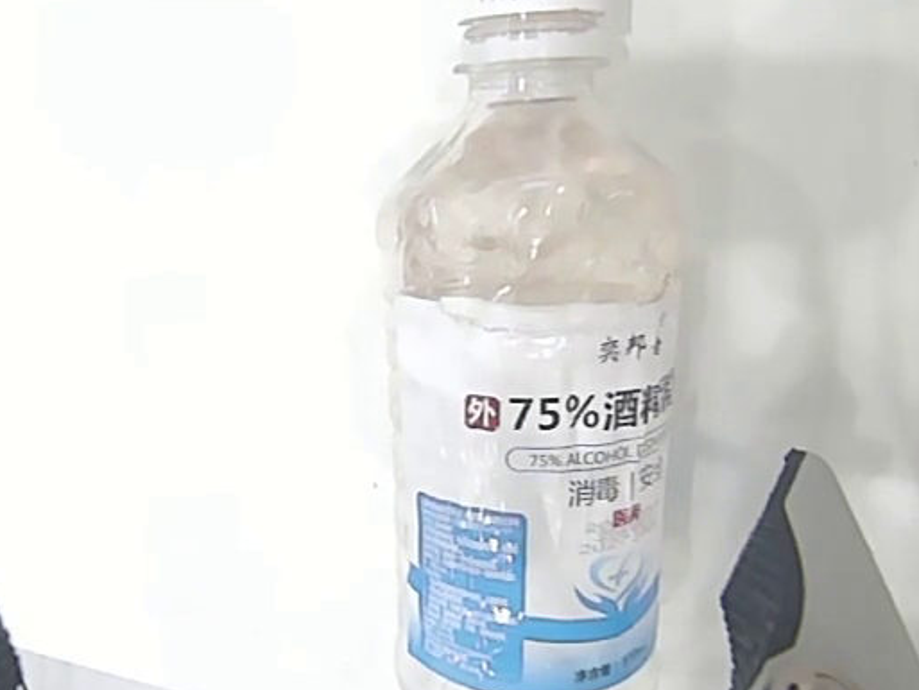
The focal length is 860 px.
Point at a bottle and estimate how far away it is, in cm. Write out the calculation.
Pixel: (532, 334)
Edge pixels: (391, 362), (675, 359)
Apparent size = √((675 - 391)² + (362 - 359)²) = 284 px
Real size ≈ 5.8 cm
Depth = focal length · real size / apparent size = 860 · 5.8 / 284 = 17.6 cm
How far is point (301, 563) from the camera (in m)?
0.274
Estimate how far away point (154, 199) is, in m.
0.239
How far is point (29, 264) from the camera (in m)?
0.258
